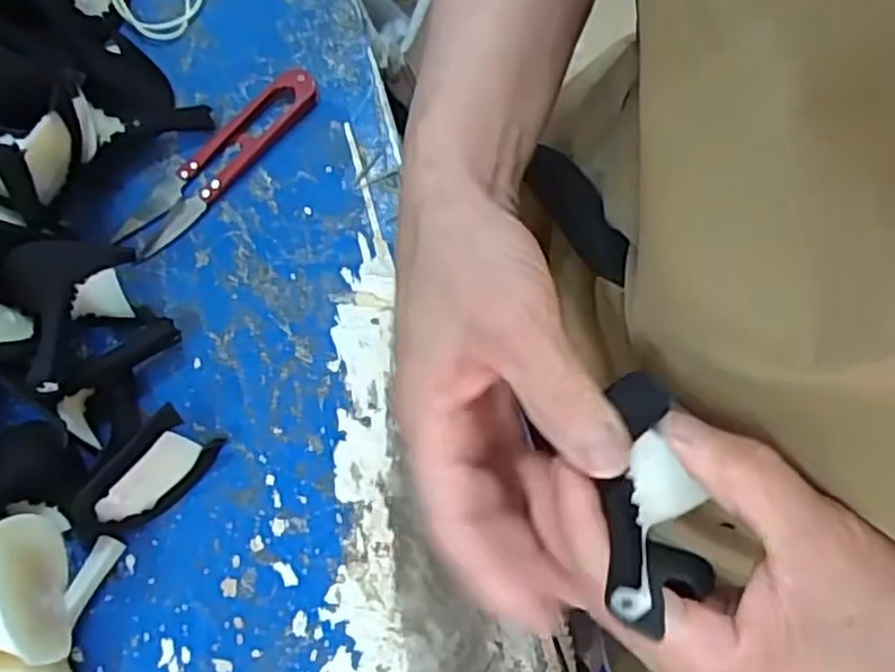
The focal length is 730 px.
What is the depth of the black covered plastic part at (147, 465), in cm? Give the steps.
Edge pixels: (74, 530), (225, 436)
True span ≈ 7.0 cm
Span in the image = √((225 - 74)² + (530 - 436)²) = 178 px
Depth = focal length × true span / span in the image = 730 × 7.0 / 178 = 28.7 cm
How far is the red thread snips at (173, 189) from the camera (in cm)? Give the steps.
Edge pixels: (137, 250), (313, 78)
True span ≈ 11.5 cm
Span in the image = √((313 - 137)² + (250 - 78)²) = 246 px
Depth = focal length × true span / span in the image = 730 × 11.5 / 246 = 34.1 cm
